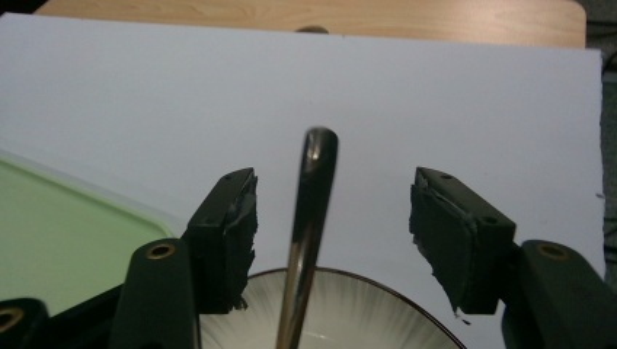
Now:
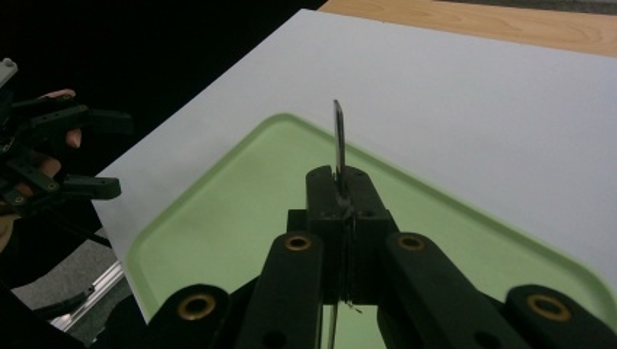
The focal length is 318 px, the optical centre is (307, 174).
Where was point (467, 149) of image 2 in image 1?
[122, 135]
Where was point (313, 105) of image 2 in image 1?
out of view
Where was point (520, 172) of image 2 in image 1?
[158, 147]
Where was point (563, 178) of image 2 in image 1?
[188, 143]
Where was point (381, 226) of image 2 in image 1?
on the gripper
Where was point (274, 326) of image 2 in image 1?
on the gripper
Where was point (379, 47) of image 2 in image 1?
[72, 47]
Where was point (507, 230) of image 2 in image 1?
[122, 208]
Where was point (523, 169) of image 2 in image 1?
[161, 144]
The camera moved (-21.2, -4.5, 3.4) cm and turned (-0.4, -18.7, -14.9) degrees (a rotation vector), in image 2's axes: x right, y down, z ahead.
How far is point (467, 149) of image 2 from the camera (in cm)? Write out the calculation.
Same point in image 1: (122, 135)
Lens distortion: small
Without the rotation = (122, 135) rotated by (0.4, 18.7, 14.9) degrees = (255, 109)
Parallax in x = 255 − 467 = -212 px
Pixels from centre = 255 − 307 = -52 px
Depth = (focal length × move right − pixels from centre × move ahead) / parallax = (318 × (-21.2) − (-52) × 3.4) / (-212) = (-6741.6 − (-176.8)) / (-212) = -6564.8 / (-212) = 31.0 cm
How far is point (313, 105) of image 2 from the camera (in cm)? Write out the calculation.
Same point in image 1: out of view, so can't triangulate
Depth ≈ 42.4 cm
